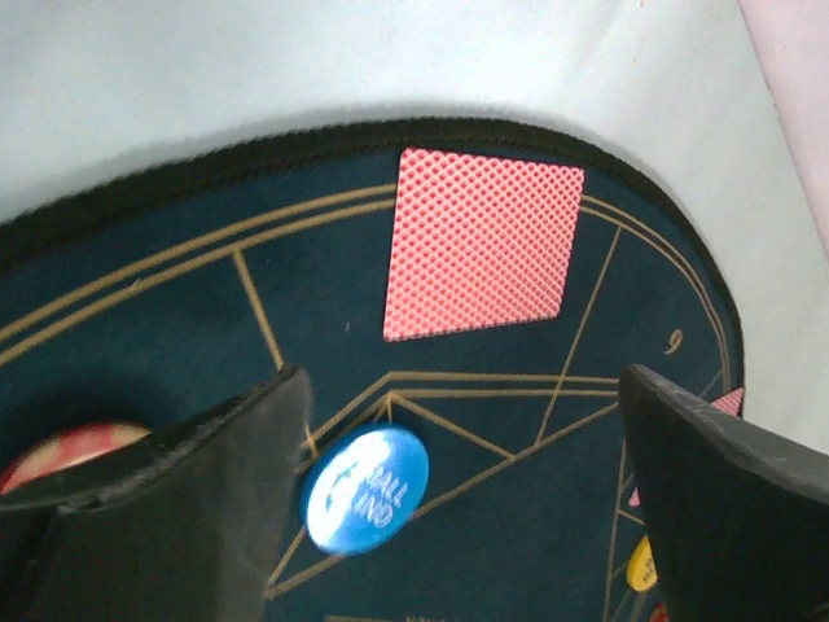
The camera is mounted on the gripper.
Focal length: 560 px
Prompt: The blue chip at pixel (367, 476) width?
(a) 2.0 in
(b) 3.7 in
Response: a

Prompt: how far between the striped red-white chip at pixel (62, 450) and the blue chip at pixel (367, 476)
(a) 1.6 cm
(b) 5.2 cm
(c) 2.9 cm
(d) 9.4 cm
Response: d

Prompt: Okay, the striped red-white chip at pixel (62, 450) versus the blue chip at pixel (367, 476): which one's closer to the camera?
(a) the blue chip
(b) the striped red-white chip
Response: b

